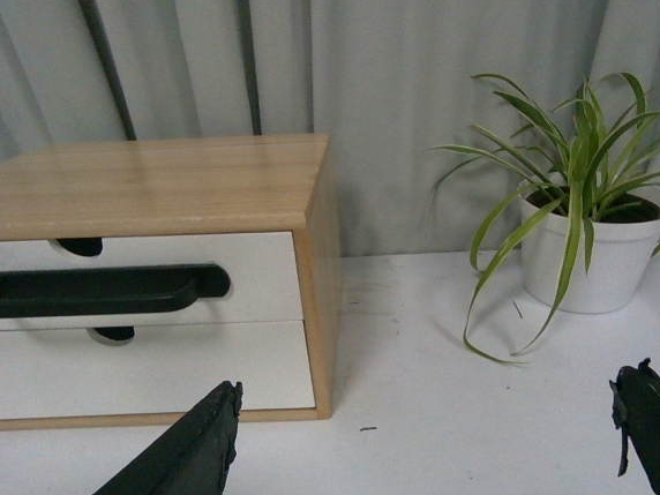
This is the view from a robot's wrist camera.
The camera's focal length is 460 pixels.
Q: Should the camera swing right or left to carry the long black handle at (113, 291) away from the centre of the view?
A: Right.
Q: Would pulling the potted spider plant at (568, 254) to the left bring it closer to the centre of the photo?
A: Yes.
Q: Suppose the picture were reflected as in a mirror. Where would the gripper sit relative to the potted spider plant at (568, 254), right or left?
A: Right.
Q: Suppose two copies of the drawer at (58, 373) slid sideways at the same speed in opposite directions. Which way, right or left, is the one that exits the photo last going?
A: Right.
